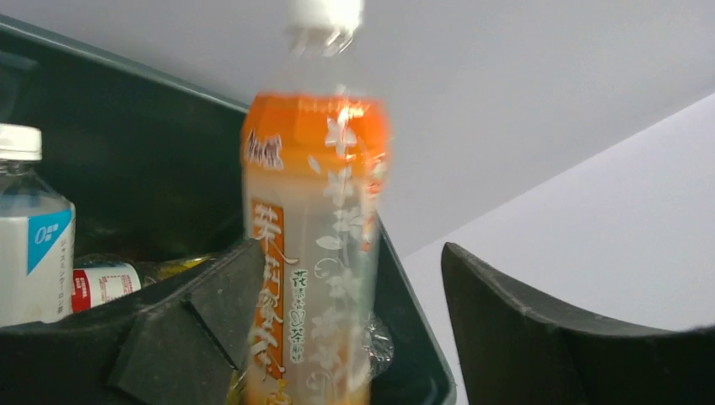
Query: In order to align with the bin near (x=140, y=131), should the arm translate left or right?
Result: left
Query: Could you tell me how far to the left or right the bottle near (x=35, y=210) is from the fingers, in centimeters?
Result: left: 15.9
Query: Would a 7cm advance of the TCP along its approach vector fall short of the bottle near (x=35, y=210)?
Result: No.
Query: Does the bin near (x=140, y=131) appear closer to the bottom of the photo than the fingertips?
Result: No.
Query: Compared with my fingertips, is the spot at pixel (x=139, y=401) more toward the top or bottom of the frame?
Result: Bottom.
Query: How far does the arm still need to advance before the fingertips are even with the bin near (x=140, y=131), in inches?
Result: 4.5
